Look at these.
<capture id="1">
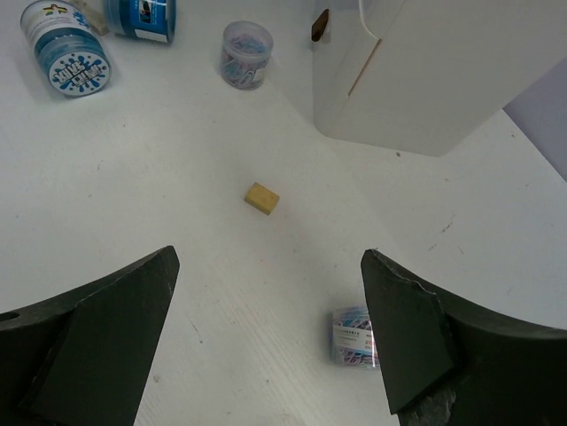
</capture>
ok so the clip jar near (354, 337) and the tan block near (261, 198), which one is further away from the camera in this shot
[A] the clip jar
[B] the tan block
B
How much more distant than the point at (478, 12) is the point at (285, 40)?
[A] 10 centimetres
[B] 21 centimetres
B
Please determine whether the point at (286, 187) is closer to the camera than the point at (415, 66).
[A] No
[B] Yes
A
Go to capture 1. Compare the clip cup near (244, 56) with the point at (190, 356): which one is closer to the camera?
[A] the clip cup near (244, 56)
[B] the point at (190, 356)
B
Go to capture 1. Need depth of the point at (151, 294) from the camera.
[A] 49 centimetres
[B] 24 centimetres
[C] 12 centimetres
C
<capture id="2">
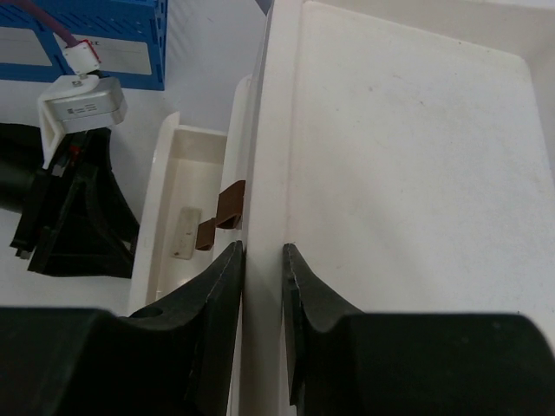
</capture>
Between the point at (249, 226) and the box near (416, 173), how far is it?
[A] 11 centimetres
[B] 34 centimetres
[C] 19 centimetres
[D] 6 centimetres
A
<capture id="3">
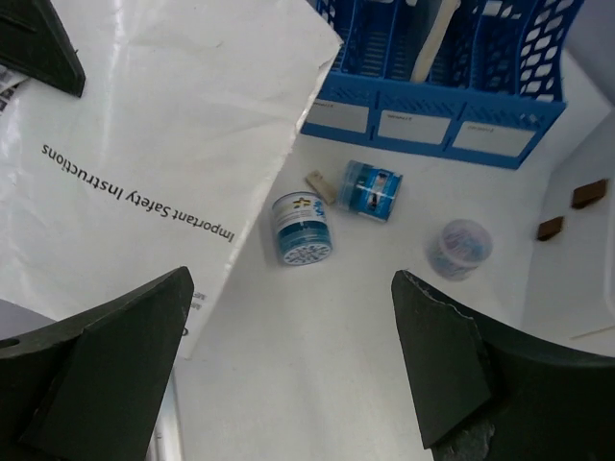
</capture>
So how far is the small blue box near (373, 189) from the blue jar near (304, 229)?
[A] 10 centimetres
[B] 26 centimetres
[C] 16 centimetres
A
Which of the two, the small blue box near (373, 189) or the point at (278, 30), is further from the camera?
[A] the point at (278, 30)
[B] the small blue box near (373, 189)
B
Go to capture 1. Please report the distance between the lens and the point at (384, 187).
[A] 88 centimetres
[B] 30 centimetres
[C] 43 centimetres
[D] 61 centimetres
C
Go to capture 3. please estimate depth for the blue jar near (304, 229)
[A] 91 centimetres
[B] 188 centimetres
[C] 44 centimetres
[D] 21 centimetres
C
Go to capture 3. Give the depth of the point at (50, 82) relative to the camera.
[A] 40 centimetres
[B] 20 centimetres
B
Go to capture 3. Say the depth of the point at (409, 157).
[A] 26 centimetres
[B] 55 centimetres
B
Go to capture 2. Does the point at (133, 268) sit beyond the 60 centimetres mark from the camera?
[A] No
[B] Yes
A
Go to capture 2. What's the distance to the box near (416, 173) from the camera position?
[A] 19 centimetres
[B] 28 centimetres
A
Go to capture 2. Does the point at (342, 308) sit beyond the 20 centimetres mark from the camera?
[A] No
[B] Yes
A
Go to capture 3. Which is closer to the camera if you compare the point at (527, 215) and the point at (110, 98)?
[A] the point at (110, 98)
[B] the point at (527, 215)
A
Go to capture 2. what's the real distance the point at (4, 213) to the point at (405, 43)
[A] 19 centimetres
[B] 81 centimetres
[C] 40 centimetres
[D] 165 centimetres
C
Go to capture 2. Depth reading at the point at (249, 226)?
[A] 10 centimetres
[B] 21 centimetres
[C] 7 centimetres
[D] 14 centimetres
D
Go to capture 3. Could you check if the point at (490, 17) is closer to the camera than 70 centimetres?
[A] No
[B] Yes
B
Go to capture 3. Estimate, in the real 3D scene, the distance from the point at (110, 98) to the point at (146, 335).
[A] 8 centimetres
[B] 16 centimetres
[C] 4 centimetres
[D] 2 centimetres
B
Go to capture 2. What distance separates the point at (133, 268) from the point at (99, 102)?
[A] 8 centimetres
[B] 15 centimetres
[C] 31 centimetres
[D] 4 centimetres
B
